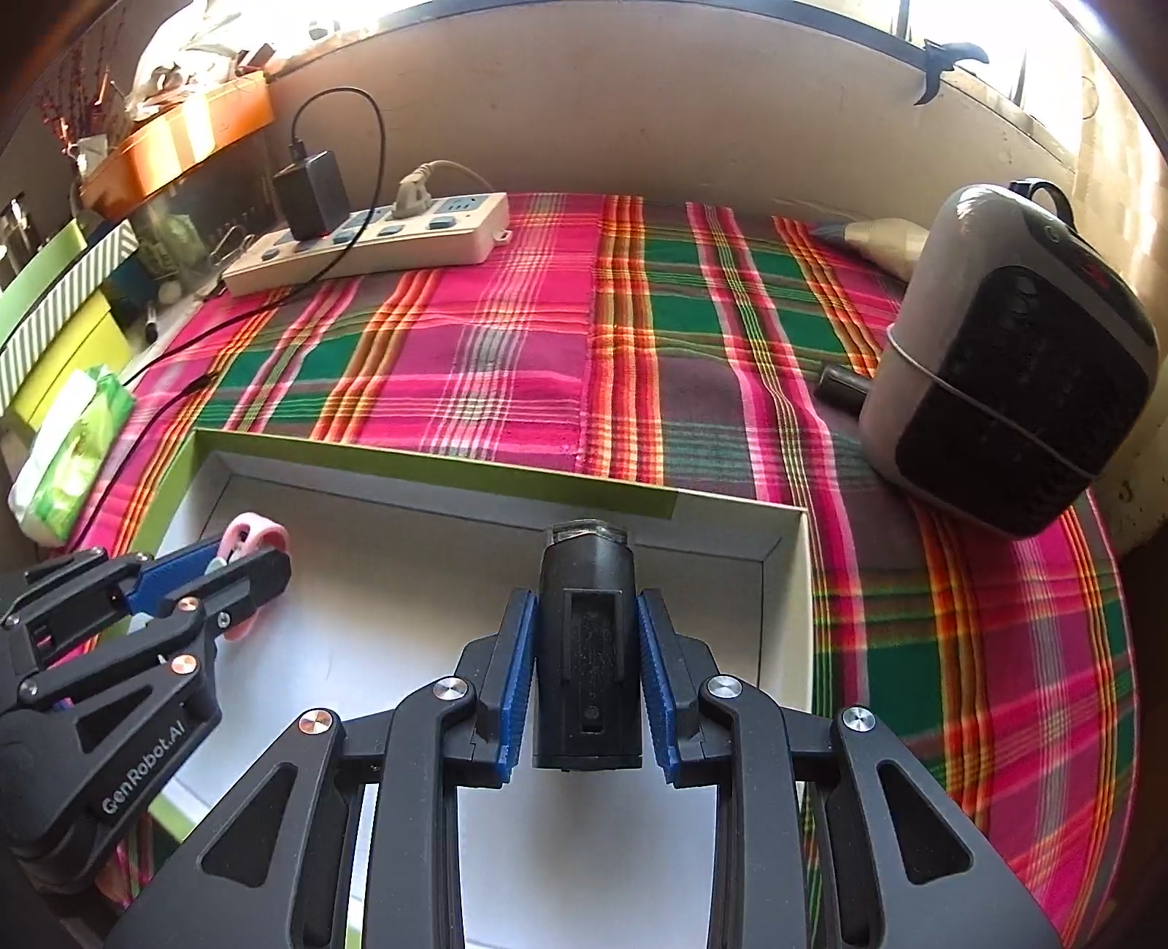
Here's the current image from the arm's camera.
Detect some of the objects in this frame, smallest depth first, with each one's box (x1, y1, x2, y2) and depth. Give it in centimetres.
1. white cardboard box: [136, 430, 813, 949]; 14.5 cm
2. black power adapter: [274, 139, 351, 241]; 23.1 cm
3. white power strip: [223, 193, 510, 296]; 24.0 cm
4. white plug: [392, 159, 493, 219]; 25.6 cm

